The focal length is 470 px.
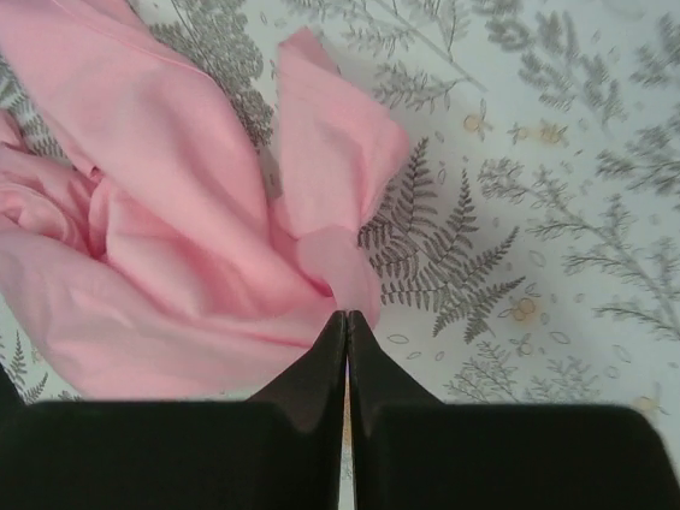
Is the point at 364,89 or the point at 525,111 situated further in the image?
the point at 364,89

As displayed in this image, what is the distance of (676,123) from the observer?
9.09 inches

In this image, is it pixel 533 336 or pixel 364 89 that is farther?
pixel 364 89

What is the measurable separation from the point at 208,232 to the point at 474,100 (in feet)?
0.538

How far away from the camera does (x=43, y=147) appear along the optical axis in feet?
1.182

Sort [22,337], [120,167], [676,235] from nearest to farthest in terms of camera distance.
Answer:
[676,235] < [120,167] < [22,337]

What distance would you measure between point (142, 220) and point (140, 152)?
0.129 feet

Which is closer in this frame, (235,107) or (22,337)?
(235,107)

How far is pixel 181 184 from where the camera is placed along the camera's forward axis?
0.861 ft

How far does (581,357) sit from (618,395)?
0.027 meters

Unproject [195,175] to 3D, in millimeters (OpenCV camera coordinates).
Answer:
(-81, -45, 267)

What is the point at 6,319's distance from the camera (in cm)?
38.5

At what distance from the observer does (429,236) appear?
10.77 inches

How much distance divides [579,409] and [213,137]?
0.270 metres

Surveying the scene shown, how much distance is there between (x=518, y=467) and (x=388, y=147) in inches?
8.45

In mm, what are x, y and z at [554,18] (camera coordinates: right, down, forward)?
(113, -125, 246)

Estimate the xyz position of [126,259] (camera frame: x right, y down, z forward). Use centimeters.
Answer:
(-11.8, 0.2, 26.5)

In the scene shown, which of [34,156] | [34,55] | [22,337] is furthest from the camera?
[22,337]

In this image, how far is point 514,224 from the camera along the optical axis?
0.258 meters

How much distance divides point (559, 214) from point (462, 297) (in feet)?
0.226

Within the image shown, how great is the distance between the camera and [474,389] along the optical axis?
27.1cm

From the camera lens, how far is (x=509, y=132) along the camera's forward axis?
256 millimetres

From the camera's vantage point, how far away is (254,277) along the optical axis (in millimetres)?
258
